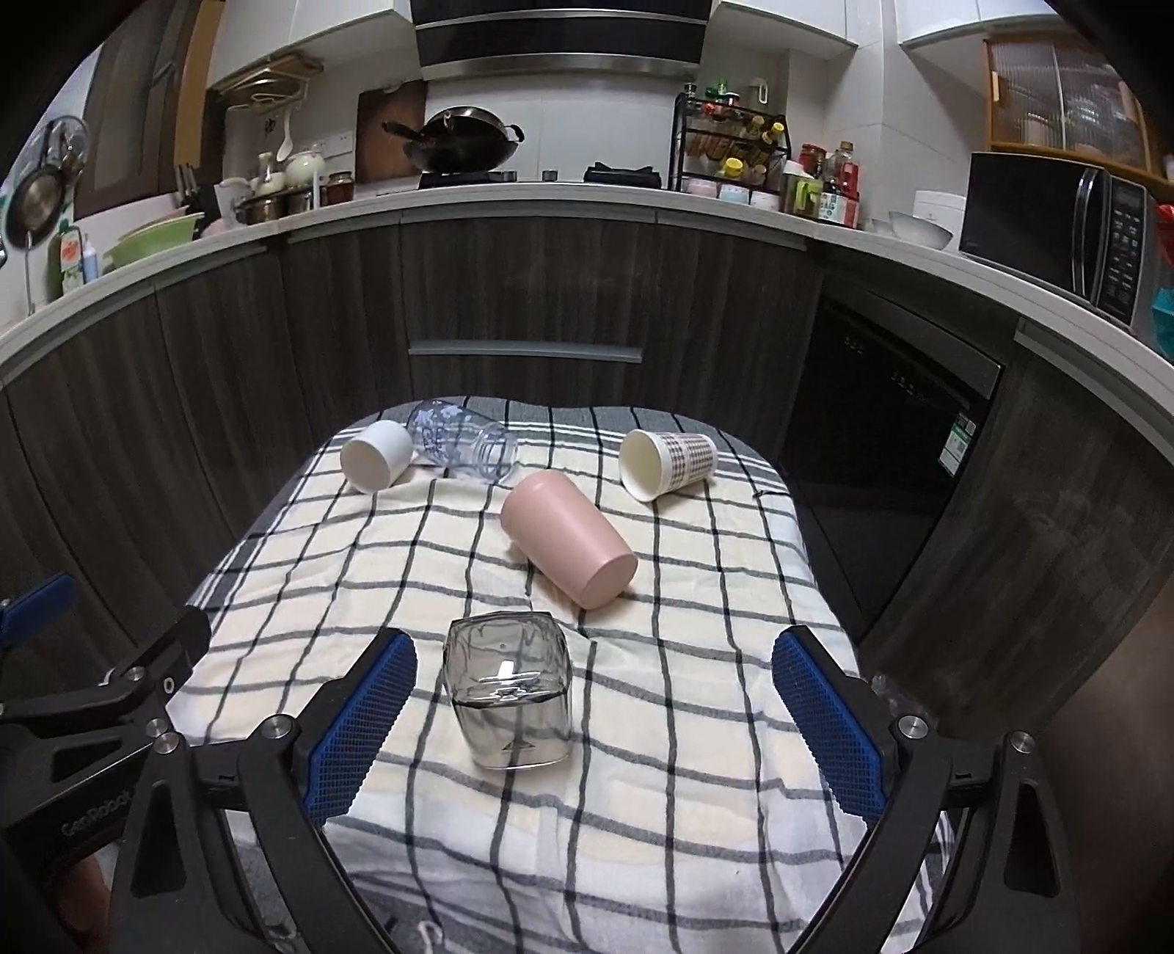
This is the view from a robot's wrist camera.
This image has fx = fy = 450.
> If the camera image is displayed rotated a half-turn, which side, right or left, would the white cup at (373,459) be on relative to the pink cup at (564,534)?
Right.
> Dragging the mouse pointer from the pink cup at (564,534) to the white cup at (373,459) in this image, which way would it move, left or right?
Left.
